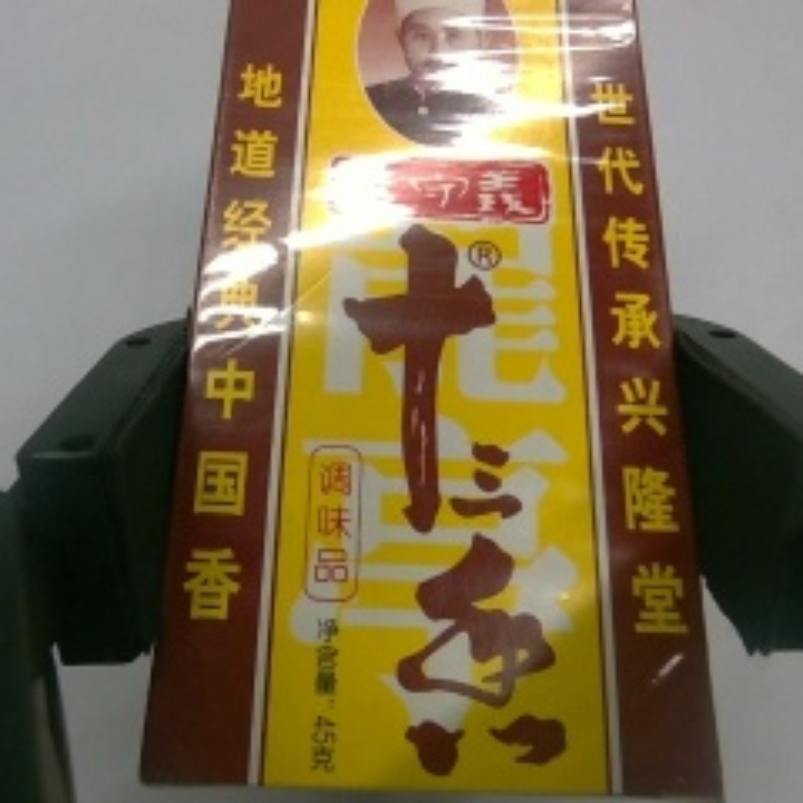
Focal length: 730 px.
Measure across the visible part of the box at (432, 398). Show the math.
Actual size ≈ 5.1 cm
Opposite edges: (189, 398), (674, 398)
Size in the image = 674 − 189 = 485 px
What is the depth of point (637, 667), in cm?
6.8
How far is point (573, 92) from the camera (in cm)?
9.0
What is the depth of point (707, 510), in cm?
7.8
